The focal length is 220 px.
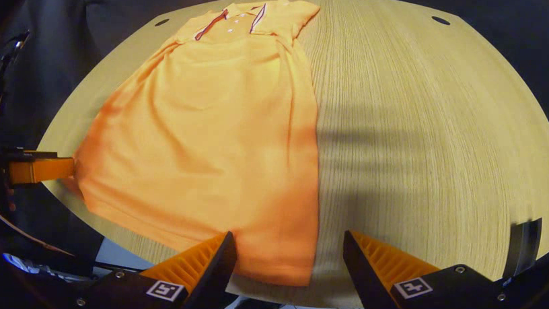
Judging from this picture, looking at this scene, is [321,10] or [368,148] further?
[321,10]

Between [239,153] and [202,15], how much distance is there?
0.545 meters

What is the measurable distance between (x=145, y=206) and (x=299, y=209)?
0.140 m

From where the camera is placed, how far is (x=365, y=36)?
273 millimetres

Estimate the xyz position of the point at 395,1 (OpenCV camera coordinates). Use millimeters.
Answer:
(347, -506, 397)

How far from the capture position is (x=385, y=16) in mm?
324

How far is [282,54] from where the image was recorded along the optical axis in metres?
0.262

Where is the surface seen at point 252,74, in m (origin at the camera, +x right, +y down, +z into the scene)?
(-0.028, -0.111, 0.248)

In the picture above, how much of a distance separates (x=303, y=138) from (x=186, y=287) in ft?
0.510

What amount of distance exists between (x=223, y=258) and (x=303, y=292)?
0.209 ft

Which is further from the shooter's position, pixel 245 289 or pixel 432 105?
pixel 432 105

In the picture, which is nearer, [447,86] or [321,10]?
[447,86]

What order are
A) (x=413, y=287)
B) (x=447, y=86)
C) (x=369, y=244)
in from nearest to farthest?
(x=413, y=287), (x=369, y=244), (x=447, y=86)

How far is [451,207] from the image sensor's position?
127 millimetres

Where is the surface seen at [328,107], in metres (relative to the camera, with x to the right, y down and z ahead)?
(0.053, -0.052, 0.203)

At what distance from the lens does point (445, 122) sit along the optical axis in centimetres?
16.9

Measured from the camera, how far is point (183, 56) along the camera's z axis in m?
0.304

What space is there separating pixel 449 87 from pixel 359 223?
0.225m

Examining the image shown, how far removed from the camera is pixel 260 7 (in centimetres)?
37.1

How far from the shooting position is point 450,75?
20.3cm

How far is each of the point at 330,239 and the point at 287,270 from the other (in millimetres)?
39

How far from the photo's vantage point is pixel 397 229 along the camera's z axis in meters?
0.131

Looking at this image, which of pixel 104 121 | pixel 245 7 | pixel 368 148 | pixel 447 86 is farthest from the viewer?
pixel 245 7
